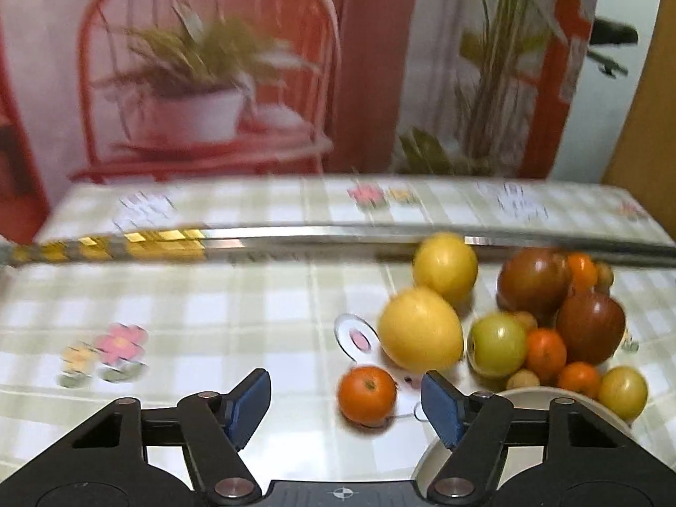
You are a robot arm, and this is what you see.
Working up from the photo's lower edge, would the metal rod @ (330, 237) be met later than the tangerine @ (367, 395)?
Answer:
yes
After rotating the image 180 degrees, would the metal rod @ (330, 237) be shown lower than the tangerine @ (367, 395)?
Answer:
yes
If depth keying removed only the more distant of the metal rod @ (330, 237) and the tangerine @ (367, 395), would the tangerine @ (367, 395) stay in the picture?
Answer:
yes
